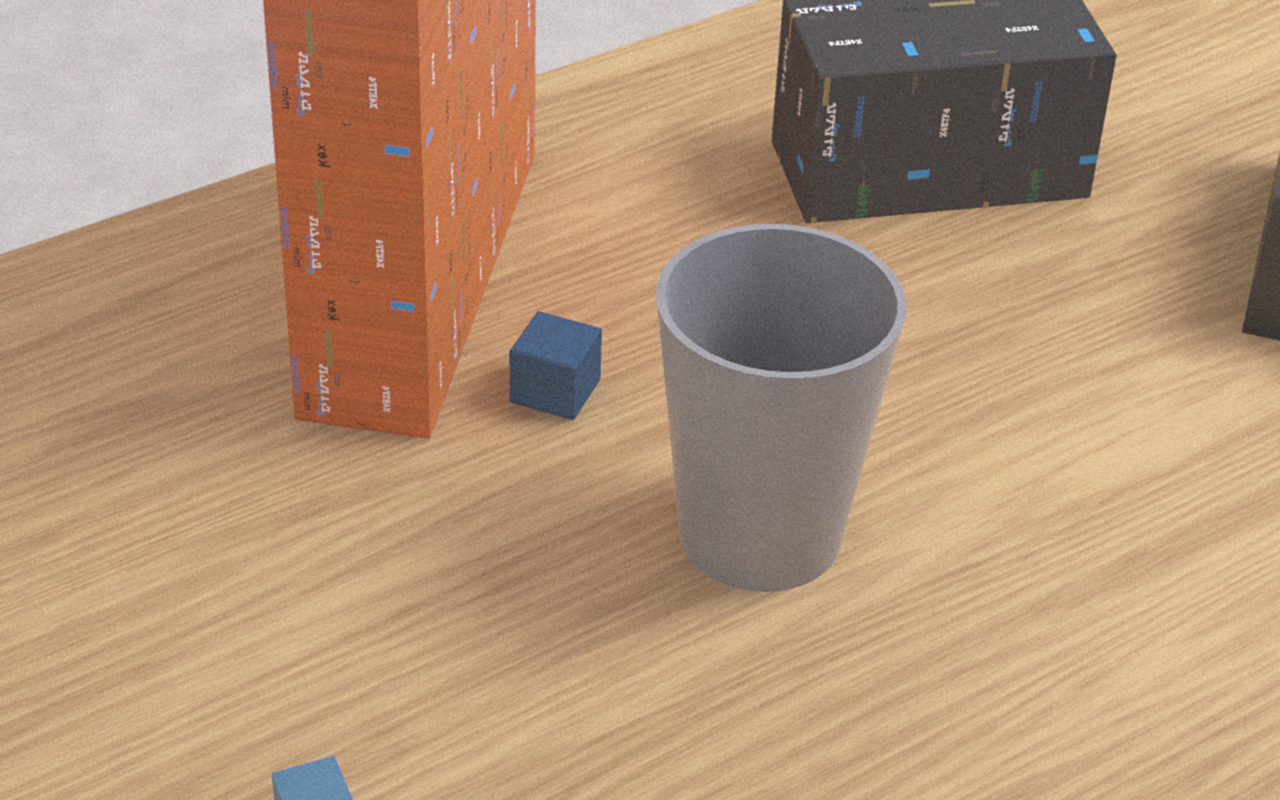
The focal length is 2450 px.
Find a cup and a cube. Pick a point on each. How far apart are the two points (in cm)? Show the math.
Cup: at (772, 428), depth ≈ 80.3 cm
Cube: at (555, 365), depth ≈ 91.8 cm
Difference across the image ≈ 7.8 cm
Depth difference = 91.8 - 80.3 = 11.5 cm
Straight-line distance = √(difference across the image² + depth difference²) = √(7.8² + 11.5²) = 13.9 cm
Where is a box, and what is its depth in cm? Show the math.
Pixel: (938, 104)
Edge pixels: (774, 111), (1105, 111)
Size in the image = 1105 - 774 = 331 px
True size ≈ 14.0 cm
Depth = focal length × true size / size in the image = 2450 × 14.0 / 331 = 103.6 cm
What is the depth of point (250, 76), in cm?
274.8
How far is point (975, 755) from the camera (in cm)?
81.0
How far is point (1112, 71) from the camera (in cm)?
101.4
